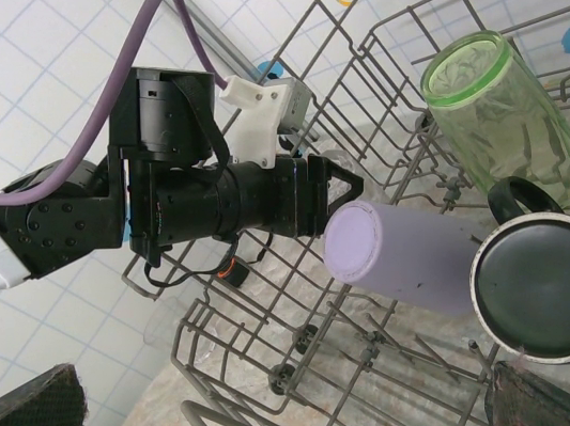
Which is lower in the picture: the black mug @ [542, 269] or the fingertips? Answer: The fingertips
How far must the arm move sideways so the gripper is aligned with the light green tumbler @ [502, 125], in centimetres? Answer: 14.9 to the right
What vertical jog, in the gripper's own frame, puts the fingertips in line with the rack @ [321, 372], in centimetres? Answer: 26.9 down
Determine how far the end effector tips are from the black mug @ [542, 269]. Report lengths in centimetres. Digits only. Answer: 18.9
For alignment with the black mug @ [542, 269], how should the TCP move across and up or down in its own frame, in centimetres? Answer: 13.9 to the right, 4.1 down
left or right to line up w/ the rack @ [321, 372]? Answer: right
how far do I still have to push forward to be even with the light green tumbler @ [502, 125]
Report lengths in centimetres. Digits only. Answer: 21.7
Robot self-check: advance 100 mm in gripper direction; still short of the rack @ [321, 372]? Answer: Yes
